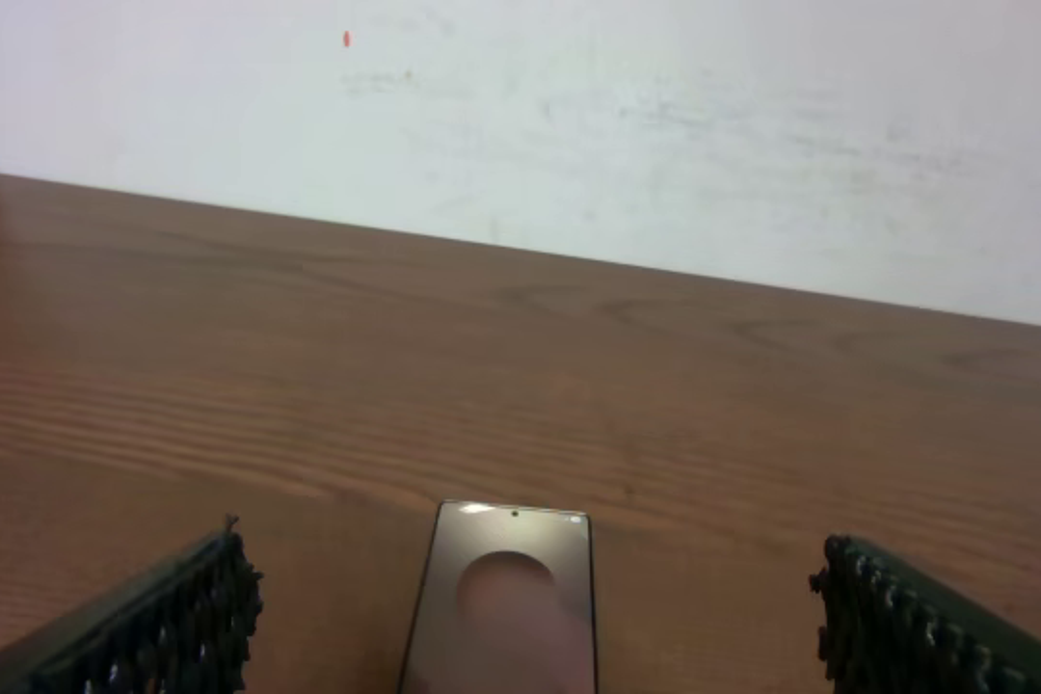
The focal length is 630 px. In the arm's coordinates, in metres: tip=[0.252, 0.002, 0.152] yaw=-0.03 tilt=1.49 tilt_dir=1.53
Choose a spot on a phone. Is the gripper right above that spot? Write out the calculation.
Phone: pixel (504, 619)
Where the gripper would land: below the image
Gap right in the image ≈ 0.003 m
Gap up in the image ≈ 0.107 m
Image right, in the arm's axes = (cos(yaw), sin(yaw)) = (cos(-0.03), sin(-0.03)) = (1.000, -0.030)
Image up, in the arm's axes = (-sin(yaw), cos(yaw)) = (0.030, 1.000)
Move = gap right * image right + gap up * image up = 0.003 * (1.000, -0.030) + 0.107 * (0.030, 1.000) = (0.006, 0.107) m
New position = tip + move = (0.252, 0.002) + (0.006, 0.107) = (0.258, 0.109) m
Distance to move = sqrt(0.006^2 + 0.107^2) = 0.107 m
Lined up (within 0.02 m)? 0.107 >= 0.02, so no
